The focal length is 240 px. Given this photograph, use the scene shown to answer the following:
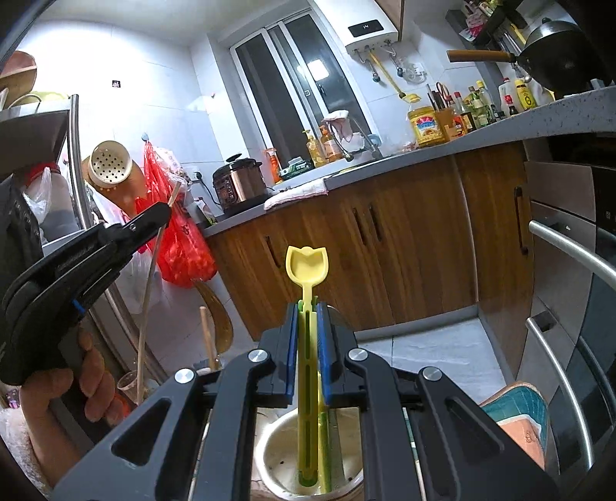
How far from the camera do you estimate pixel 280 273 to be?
1079 millimetres

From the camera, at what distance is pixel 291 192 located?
908 millimetres

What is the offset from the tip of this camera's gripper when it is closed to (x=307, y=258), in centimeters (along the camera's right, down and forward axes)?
(0.0, -3.4, 1.8)

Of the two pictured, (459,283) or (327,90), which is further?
(327,90)

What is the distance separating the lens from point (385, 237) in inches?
34.71

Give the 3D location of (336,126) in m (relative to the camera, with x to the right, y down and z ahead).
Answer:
(0.159, -0.655, 1.093)

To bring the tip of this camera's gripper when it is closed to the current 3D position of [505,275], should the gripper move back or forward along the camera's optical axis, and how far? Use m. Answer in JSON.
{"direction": "forward", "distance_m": 0.366}

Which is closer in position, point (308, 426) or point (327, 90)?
point (308, 426)

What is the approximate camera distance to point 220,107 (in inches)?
51.87

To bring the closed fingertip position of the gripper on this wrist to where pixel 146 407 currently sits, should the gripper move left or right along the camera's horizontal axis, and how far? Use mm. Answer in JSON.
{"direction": "left", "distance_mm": 51}

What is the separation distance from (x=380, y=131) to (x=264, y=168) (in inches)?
31.26

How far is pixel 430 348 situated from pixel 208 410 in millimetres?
1057

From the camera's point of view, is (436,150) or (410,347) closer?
(436,150)

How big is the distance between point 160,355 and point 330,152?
4.688ft

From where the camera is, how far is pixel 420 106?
3.251 ft

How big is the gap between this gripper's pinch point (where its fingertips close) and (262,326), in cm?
118.8

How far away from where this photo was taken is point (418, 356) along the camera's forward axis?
0.86 meters

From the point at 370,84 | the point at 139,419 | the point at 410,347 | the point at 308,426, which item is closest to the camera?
the point at 139,419

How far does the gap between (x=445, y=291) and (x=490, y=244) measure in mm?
355

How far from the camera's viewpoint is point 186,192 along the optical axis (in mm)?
921

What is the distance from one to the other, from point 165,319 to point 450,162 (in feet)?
4.12

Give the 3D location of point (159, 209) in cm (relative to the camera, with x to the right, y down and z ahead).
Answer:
(-11.0, -3.3, 15.3)

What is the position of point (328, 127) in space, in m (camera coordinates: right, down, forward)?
(0.119, -0.642, 1.091)

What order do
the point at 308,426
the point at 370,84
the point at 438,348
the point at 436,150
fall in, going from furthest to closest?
the point at 370,84
the point at 438,348
the point at 436,150
the point at 308,426

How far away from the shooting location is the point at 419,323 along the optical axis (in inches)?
38.19

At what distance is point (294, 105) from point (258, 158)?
480 mm

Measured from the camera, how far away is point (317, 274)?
0.14 m
